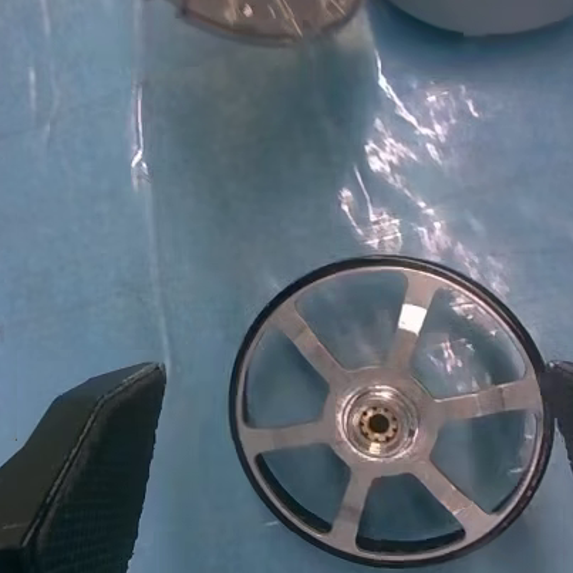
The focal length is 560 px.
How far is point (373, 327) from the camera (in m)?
0.17
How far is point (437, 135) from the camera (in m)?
0.17
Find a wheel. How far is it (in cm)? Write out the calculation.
Location: (383, 415)
Edge pixels: (391, 258), (391, 565)
Size in pixels = 565 - 258 = 307 px
Actual size: about 7.7 cm
Distance = focal length * actual size / size in pixels = 560 * 7.7 / 307 = 14.0 cm
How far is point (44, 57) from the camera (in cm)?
20.9
